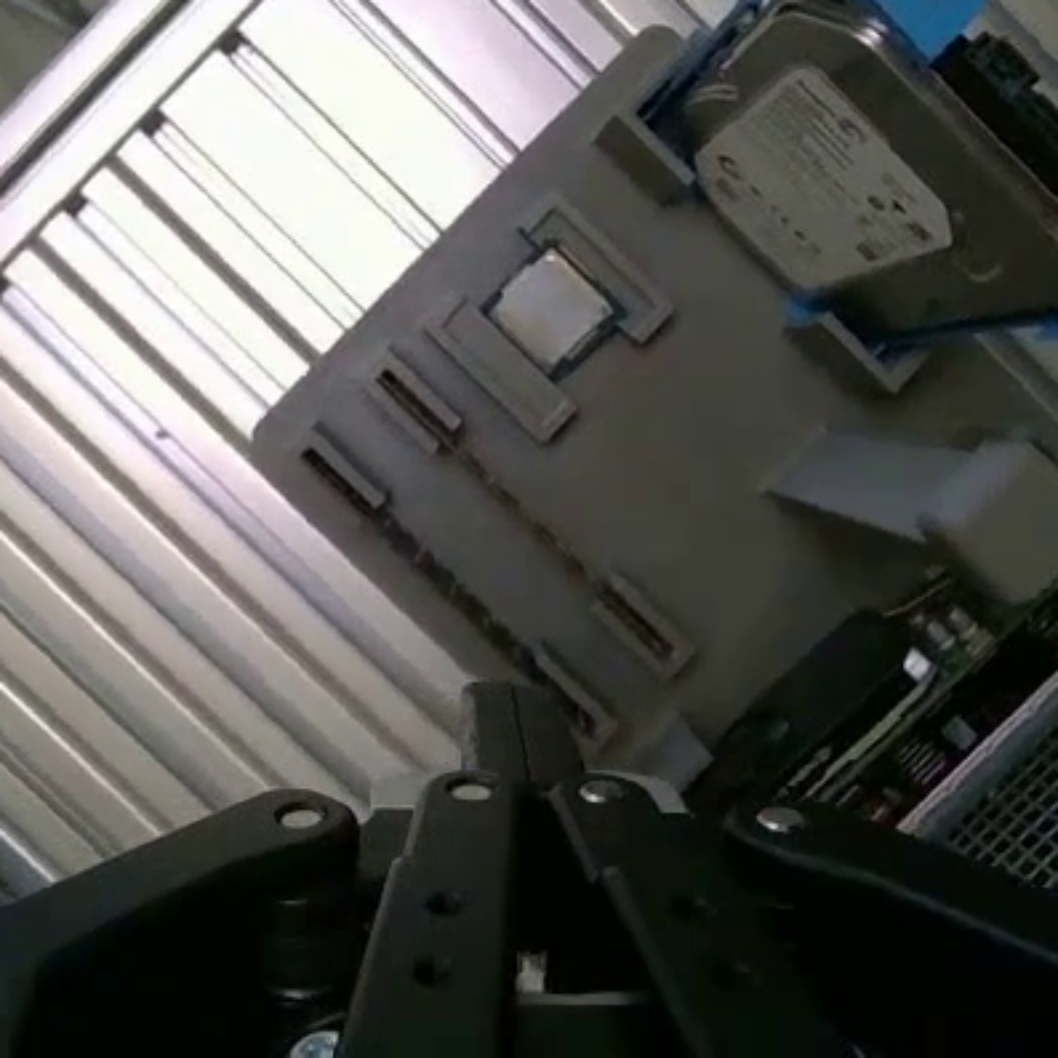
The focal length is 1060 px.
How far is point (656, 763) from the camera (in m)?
0.36
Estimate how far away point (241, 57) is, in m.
0.37
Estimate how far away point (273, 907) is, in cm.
10.1
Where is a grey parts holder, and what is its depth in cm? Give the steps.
Location: (544, 438)
Edge pixels: (444, 641), (782, 303)
Span in pixels = √((782 − 444)² + (641 − 303)²) = 478 px
Real span ≈ 16.6 cm
Depth = focal length × real span / span in pixels = 1060 × 16.6 / 478 = 36.8 cm
